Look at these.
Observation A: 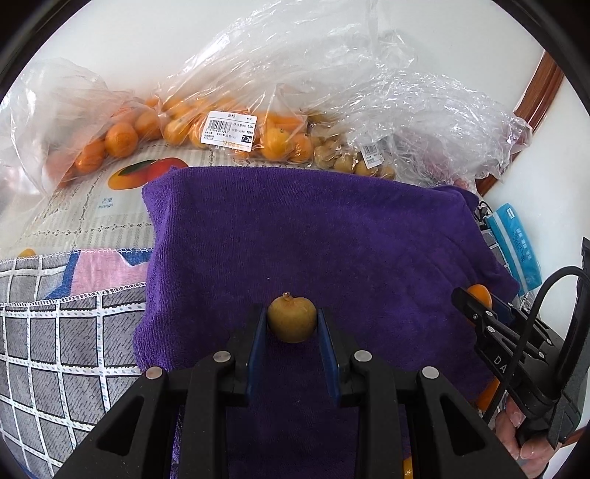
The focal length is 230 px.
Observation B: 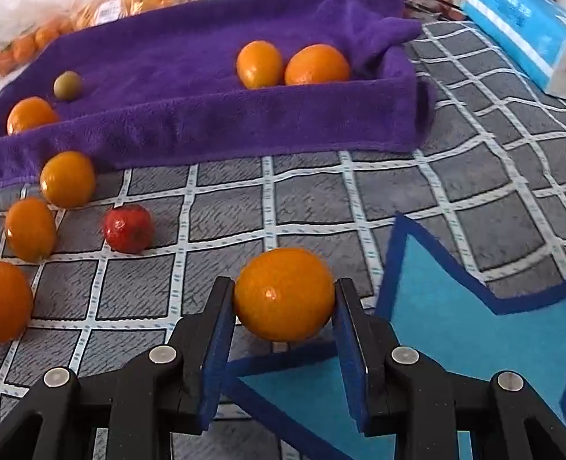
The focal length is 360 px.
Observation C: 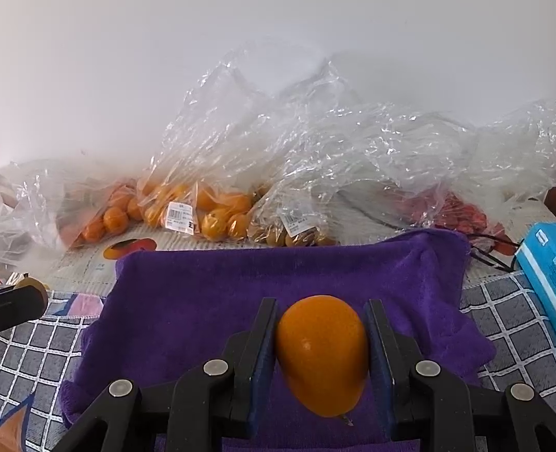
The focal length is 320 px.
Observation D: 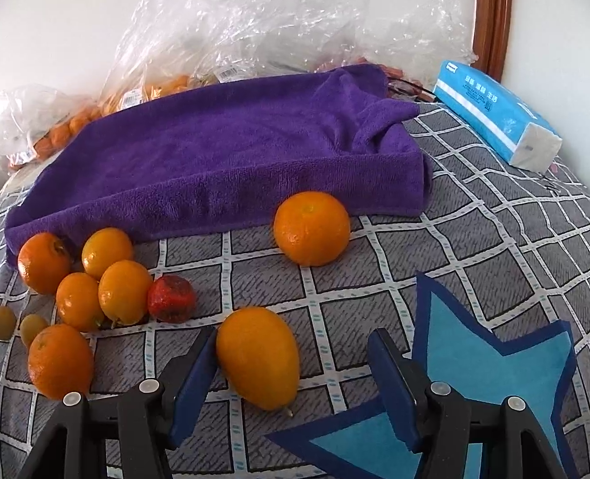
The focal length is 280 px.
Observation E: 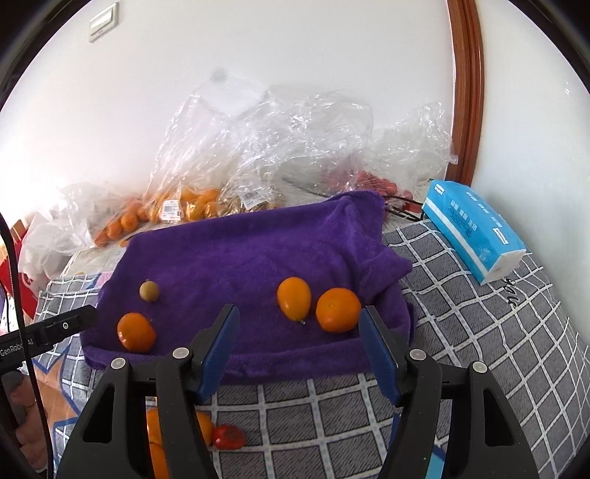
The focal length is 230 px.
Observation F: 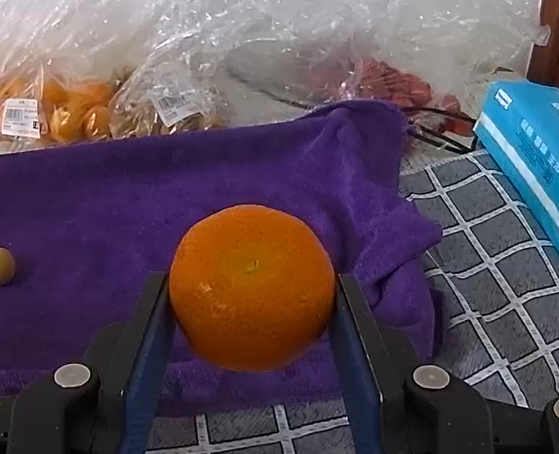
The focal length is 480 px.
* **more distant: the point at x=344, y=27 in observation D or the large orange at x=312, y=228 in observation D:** The point at x=344, y=27 in observation D
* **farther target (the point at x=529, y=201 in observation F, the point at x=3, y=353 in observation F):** The point at x=529, y=201 in observation F
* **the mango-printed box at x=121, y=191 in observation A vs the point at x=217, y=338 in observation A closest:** The point at x=217, y=338 in observation A
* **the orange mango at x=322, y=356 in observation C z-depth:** 89 millimetres
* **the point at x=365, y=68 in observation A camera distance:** 186 millimetres
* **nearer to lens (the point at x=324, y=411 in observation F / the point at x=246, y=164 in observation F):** The point at x=324, y=411 in observation F
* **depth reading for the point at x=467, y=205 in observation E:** 230 millimetres
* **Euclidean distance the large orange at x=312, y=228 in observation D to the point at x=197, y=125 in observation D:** 221 millimetres
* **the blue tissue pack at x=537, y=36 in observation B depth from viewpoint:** 194 millimetres
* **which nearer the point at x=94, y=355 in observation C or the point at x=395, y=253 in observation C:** The point at x=94, y=355 in observation C
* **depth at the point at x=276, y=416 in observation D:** 94 millimetres
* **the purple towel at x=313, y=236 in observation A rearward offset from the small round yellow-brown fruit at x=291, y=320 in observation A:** 65 millimetres
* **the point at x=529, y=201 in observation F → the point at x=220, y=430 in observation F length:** 273 millimetres
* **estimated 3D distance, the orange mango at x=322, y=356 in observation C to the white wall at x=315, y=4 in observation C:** 404 millimetres
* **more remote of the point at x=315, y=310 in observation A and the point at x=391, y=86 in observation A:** The point at x=391, y=86 in observation A
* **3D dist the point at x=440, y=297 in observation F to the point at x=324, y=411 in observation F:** 97 millimetres
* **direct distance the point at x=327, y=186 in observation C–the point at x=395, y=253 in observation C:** 102 millimetres
